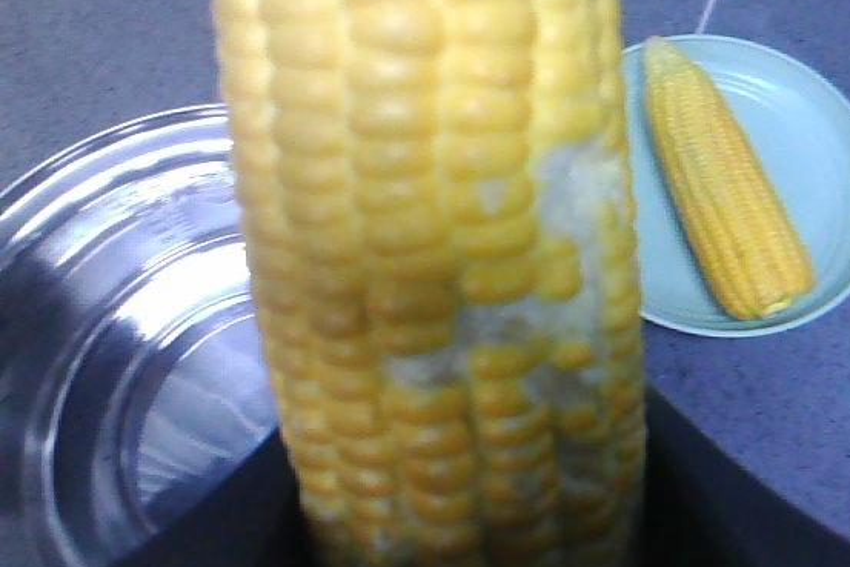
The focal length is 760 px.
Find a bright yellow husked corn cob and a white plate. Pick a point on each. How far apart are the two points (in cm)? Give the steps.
Bright yellow husked corn cob: pixel (421, 77), depth ≈ 7.3 cm
White plate: pixel (815, 143), depth ≈ 46.5 cm
Gap across the image ≈ 21.9 cm
Depth gap = 46.5 − 7.3 = 39.2 cm
Straight-line distance = √(gap across the image² + depth gap²) = √(21.9² + 39.2²) = 44.9 cm
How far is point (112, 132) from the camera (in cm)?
32.4
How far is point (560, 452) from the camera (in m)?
0.088
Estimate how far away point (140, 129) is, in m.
0.326
